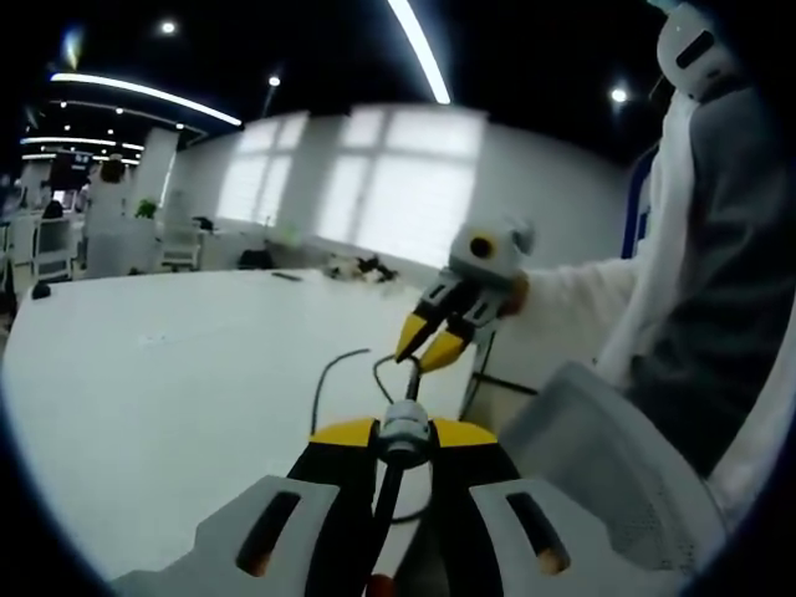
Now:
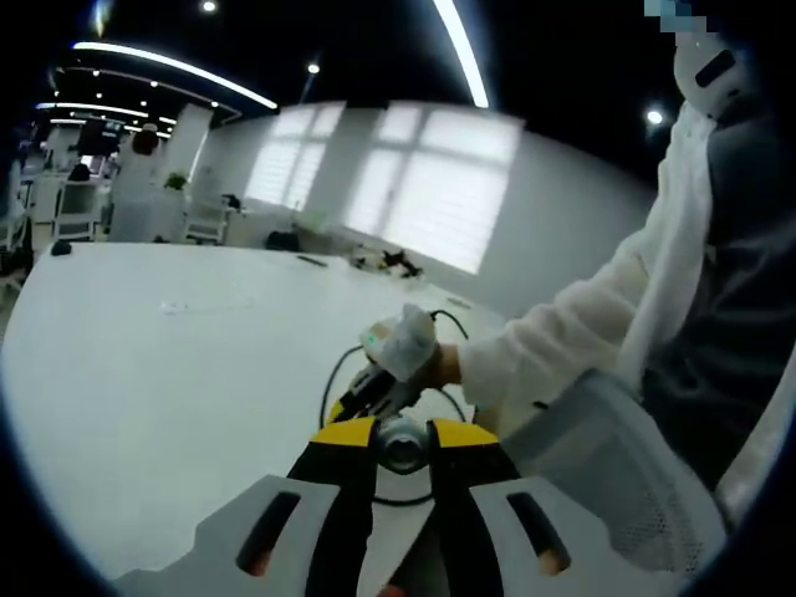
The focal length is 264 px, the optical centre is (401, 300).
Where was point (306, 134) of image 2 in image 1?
[272, 148]
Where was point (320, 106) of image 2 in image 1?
[283, 118]
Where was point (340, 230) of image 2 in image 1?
[312, 241]
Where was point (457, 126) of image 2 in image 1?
[420, 124]
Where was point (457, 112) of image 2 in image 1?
[419, 111]
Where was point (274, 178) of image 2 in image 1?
[243, 195]
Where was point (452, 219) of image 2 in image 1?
[423, 218]
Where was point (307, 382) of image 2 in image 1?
[290, 401]
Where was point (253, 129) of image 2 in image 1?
[219, 148]
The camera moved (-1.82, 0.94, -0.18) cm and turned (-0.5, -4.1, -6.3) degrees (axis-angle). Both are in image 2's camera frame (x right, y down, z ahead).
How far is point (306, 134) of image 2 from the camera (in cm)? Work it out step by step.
In image 1: (272, 148)
Lens distortion: too large to triangulate
Depth by eye ~ 299.8 cm
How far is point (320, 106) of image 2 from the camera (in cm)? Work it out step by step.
In image 1: (283, 118)
Lens distortion: too large to triangulate
Depth by eye ~ 288.2 cm
